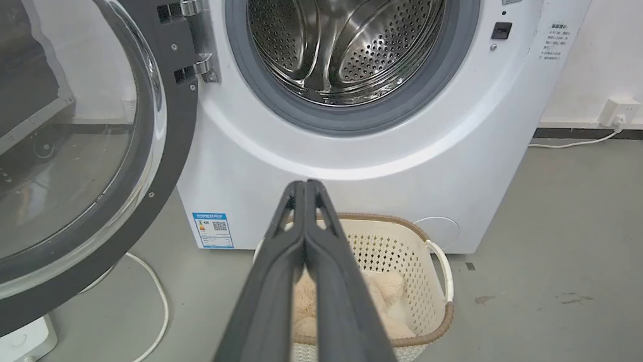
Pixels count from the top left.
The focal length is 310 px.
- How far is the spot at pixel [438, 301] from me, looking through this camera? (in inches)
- 19.1 inches.
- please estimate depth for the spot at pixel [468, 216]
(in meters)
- 0.609 meters.
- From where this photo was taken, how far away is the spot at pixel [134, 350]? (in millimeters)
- 546 millimeters.
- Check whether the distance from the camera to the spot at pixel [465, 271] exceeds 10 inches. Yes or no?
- Yes.
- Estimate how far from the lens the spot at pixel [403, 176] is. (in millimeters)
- 547 millimeters.
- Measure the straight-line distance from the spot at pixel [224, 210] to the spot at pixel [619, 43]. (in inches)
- 49.0 inches.
